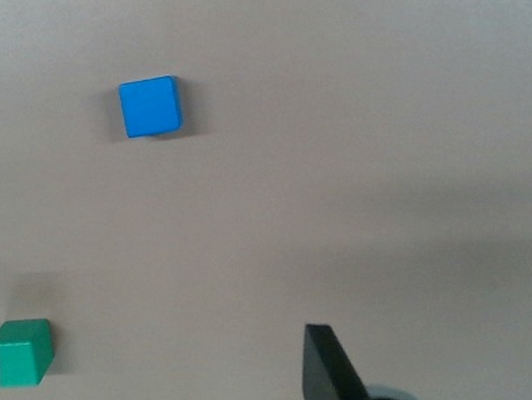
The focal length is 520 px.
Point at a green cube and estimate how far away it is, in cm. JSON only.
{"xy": [26, 347], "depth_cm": 52.3}
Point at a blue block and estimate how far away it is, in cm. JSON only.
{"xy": [149, 100], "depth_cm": 47.2}
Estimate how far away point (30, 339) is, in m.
0.529
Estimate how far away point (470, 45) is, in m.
0.495
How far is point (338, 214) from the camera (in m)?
0.528
